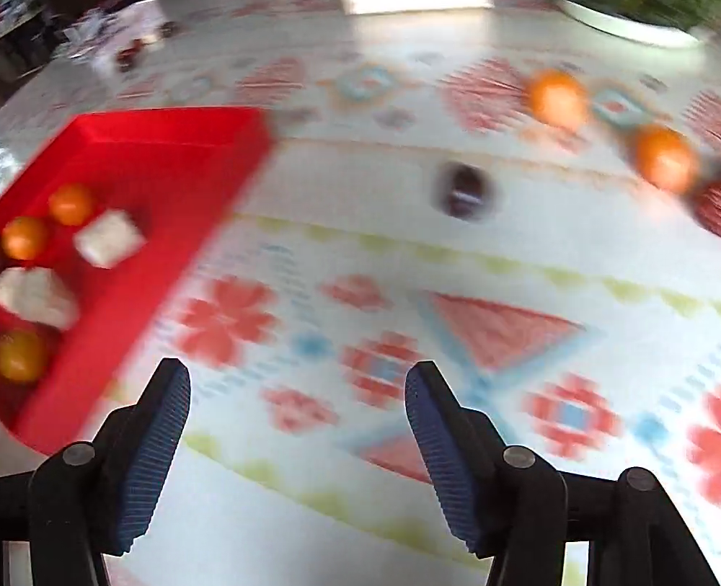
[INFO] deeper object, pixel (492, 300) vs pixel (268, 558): pixel (492, 300)
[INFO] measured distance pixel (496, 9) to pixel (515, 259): 301 millimetres
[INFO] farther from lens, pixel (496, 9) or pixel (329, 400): pixel (496, 9)
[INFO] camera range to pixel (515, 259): 196 millimetres
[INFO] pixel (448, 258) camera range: 204 millimetres
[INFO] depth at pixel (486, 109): 261 millimetres
